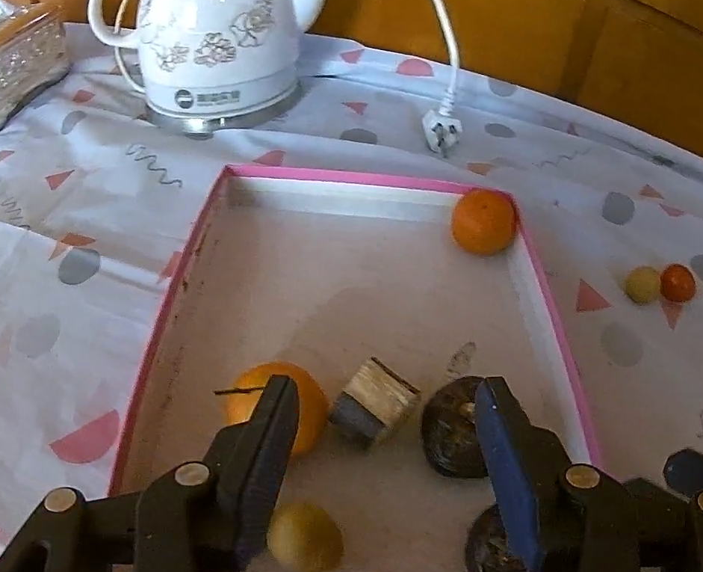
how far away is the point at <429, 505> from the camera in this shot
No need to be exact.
7 in
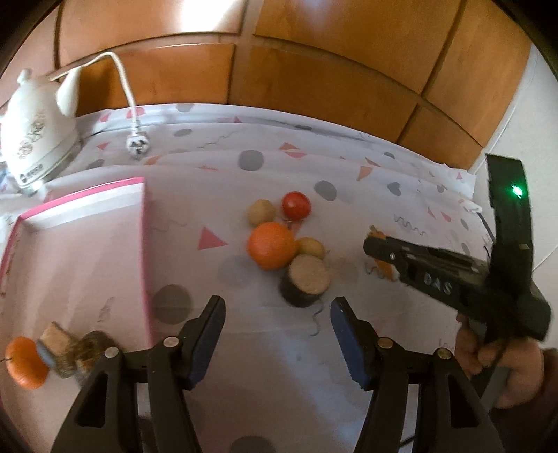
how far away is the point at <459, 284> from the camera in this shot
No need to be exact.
3 in
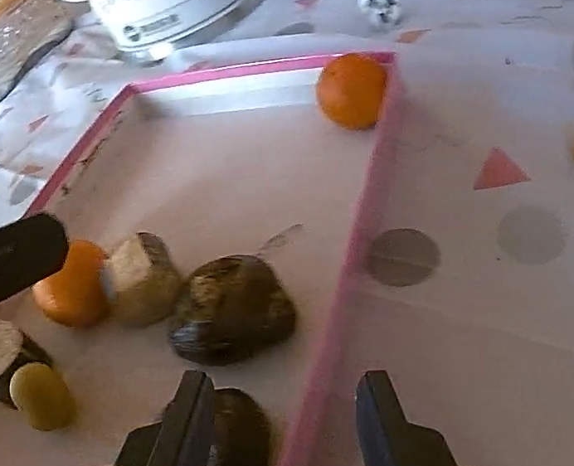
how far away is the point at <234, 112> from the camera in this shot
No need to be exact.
12 in
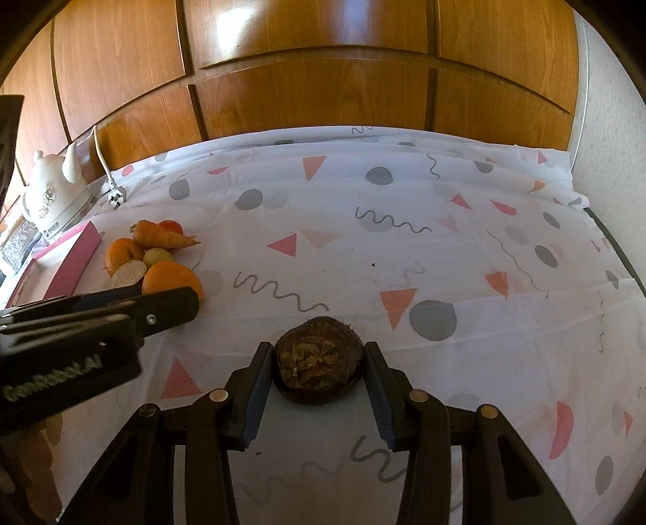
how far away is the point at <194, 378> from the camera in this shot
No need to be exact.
5 in
